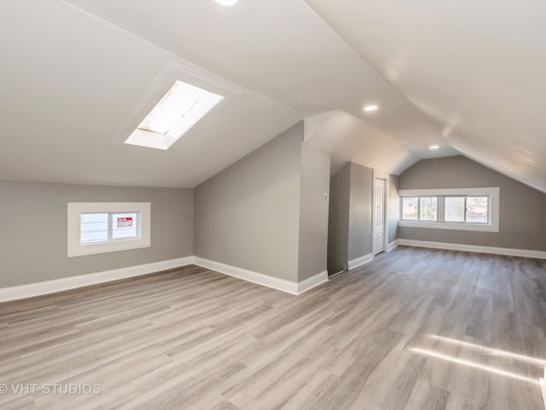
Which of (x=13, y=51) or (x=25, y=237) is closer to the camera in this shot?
(x=13, y=51)

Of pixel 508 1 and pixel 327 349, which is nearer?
pixel 508 1

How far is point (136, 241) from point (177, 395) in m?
3.23

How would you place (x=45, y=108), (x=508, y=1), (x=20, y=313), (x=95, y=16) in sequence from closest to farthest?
(x=508, y=1) → (x=95, y=16) → (x=45, y=108) → (x=20, y=313)

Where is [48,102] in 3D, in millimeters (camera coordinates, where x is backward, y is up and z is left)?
(-2322, 878, 1921)

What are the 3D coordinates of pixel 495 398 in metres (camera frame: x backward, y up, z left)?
(-1.95, -1.38, -1.58)

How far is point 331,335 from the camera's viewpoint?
2782 mm

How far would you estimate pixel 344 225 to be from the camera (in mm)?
5281

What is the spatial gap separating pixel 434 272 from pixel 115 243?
5.72 m

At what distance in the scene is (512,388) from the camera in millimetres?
2062

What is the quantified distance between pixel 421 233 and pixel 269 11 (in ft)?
26.1

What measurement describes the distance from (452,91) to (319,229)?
8.89 ft

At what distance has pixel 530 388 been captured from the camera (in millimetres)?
2059

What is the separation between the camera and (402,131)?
4.54 meters

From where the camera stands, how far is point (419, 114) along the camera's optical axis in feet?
11.8

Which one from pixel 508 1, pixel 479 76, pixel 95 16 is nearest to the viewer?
pixel 508 1

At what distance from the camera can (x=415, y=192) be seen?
8045mm

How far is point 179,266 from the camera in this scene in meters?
5.19

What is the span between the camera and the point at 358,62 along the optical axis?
224cm

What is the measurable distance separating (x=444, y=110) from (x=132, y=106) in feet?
10.0

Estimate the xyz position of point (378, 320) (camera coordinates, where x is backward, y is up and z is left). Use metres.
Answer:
(-3.18, -1.34, -1.23)

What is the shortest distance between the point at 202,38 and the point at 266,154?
2.35 metres

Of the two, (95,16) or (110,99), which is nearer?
(95,16)
